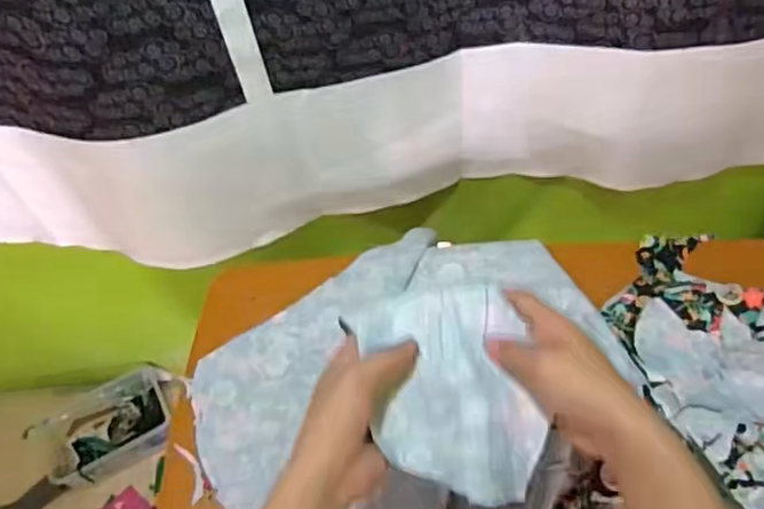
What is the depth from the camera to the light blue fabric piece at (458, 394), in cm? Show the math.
Edges: (430, 286), (488, 507)
Real size parallel to the image plane ≈ 15.2 cm
Apparent size = √((488 − 430)² + (507 − 286)²) = 228 px
Focal length ≈ 660 px
Depth = focal length × real size / apparent size = 660 × 15.2 / 228 = 44.0 cm
